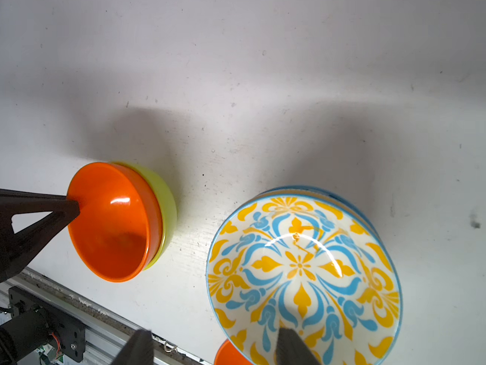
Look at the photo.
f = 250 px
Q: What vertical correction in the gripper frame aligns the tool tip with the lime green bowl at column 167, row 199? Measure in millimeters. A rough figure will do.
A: 29 mm down
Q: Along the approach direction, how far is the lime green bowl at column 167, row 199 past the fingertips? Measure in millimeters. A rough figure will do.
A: 170 mm
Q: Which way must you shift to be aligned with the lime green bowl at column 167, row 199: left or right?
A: left
